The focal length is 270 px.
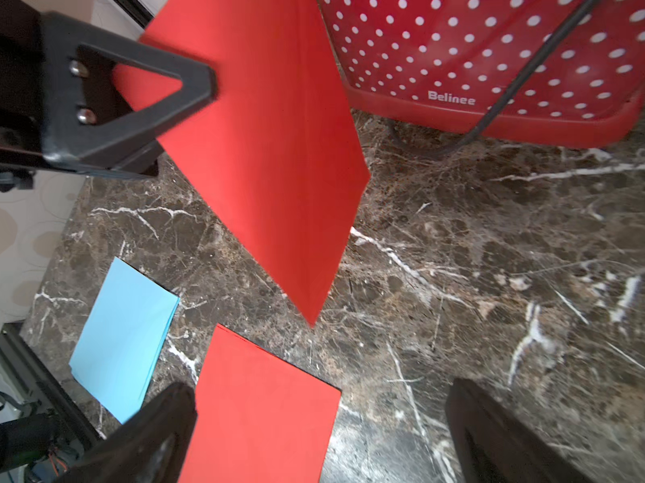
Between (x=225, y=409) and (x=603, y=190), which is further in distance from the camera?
(x=225, y=409)

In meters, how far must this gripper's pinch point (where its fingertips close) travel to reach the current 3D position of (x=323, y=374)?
0.224

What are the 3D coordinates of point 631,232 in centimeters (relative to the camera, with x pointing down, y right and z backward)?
(-0.7, 25.9, -22.9)

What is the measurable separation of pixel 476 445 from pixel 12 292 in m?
0.885

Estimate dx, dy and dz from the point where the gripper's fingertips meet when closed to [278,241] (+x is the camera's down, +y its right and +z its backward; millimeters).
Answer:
(-50, -26, -67)

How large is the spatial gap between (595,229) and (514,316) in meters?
0.098

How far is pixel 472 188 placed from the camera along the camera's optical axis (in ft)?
0.933

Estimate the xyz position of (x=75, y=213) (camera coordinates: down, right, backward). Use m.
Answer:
(-0.055, -0.529, -0.574)

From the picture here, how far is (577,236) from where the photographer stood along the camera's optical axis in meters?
0.243

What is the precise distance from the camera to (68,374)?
468 mm

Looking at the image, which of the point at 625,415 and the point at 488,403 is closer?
the point at 488,403

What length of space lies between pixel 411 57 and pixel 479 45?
5.4 cm

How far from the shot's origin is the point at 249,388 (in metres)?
0.331

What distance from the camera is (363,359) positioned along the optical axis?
0.289m

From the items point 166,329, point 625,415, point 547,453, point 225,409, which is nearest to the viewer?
point 547,453

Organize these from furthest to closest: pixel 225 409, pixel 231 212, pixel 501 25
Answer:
pixel 225 409 → pixel 501 25 → pixel 231 212

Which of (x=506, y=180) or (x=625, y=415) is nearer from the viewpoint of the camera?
(x=625, y=415)

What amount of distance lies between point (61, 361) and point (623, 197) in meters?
0.810

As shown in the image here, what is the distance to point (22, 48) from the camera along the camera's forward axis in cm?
10.8

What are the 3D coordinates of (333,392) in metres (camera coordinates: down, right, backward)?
(0.152, 0.011, -0.293)

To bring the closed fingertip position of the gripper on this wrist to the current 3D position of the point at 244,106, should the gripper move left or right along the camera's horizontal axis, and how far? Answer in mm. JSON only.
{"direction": "left", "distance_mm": 41}

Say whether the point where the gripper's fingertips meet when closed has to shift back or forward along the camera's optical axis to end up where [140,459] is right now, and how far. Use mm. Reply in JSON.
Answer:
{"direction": "back", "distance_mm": 27}

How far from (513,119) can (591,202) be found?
0.097 meters

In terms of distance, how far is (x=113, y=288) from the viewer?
471mm

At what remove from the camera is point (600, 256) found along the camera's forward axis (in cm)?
23.3

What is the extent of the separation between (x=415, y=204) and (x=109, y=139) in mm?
270

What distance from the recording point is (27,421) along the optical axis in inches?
16.29
